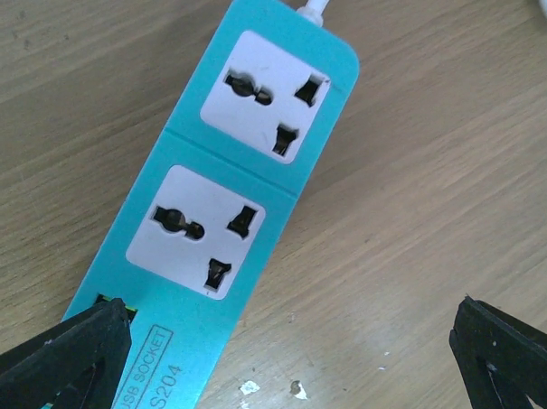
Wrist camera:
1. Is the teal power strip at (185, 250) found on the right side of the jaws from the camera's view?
No
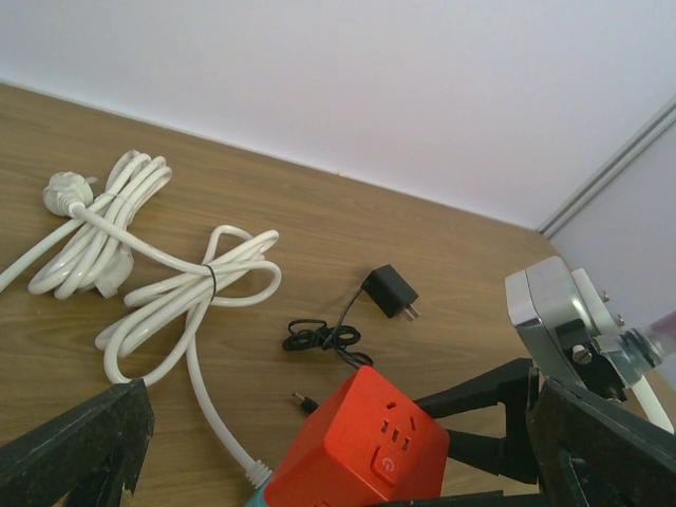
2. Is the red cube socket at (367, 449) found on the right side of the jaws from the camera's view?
Yes
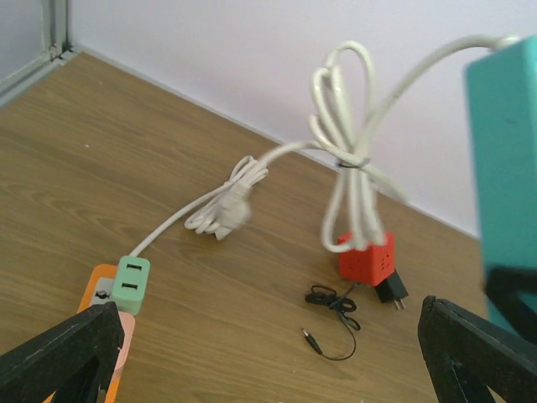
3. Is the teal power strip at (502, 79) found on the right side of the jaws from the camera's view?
Yes
